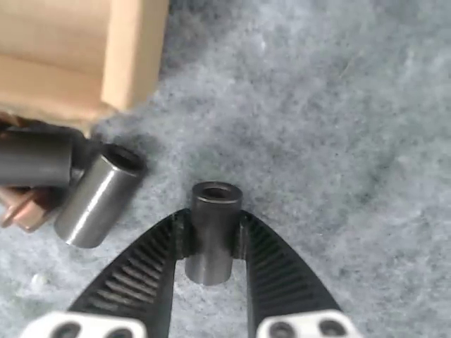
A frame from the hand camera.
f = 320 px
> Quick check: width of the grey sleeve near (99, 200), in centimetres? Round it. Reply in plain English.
The estimated width of the grey sleeve near (99, 200) is 2 centimetres.
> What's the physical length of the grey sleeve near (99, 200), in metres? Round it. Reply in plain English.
The real-world length of the grey sleeve near (99, 200) comes to approximately 0.04 metres.
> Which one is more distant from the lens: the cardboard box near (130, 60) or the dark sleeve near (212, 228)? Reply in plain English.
Seen from the camera, of the cardboard box near (130, 60) and the dark sleeve near (212, 228) the further one is the dark sleeve.
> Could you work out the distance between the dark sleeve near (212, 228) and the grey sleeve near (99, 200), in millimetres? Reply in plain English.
The grey sleeve near (99, 200) lies at a distance from the dark sleeve near (212, 228) of about 38 millimetres.
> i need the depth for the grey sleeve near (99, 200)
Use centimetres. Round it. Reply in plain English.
The range from the camera to the grey sleeve near (99, 200) is 10 centimetres.
